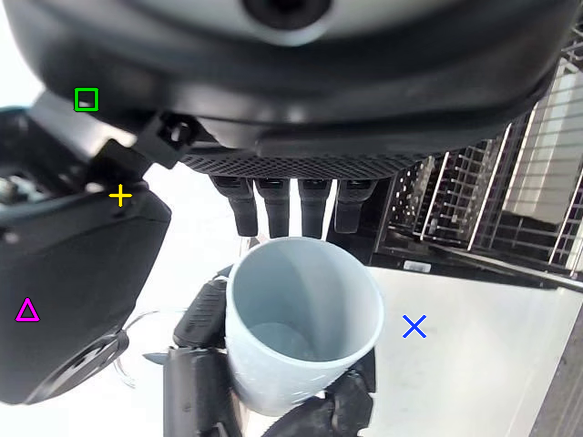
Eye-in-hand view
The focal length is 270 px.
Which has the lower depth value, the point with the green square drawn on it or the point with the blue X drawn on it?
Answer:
The point with the green square drawn on it.
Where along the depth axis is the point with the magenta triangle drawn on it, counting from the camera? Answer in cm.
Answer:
About 6.7 cm.
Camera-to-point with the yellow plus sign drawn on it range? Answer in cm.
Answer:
About 7.4 cm.
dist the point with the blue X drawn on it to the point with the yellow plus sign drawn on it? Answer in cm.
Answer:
About 66.0 cm.
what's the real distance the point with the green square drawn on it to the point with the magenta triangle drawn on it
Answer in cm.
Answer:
About 5.2 cm.
